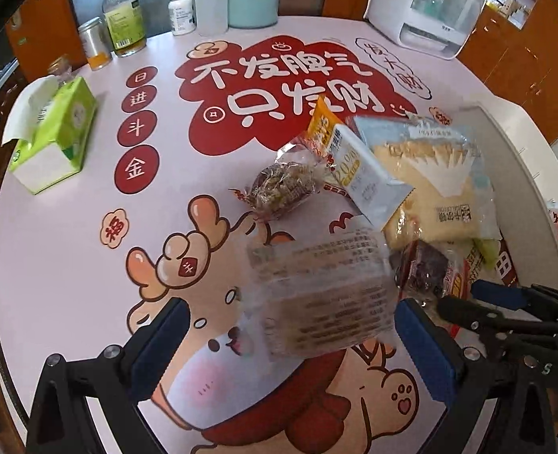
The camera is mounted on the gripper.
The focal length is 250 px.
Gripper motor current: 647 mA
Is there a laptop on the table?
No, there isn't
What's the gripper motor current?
The gripper motor current is 647 mA.
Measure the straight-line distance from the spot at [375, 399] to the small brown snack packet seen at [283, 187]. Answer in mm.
190
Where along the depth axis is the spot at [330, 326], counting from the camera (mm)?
139
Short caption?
Gripper above packets on a table
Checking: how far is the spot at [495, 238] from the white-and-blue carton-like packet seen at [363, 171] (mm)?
170
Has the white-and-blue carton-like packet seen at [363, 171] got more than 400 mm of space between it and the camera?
nope
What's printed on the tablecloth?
Cartoon animal, paw prints and Chinese characters
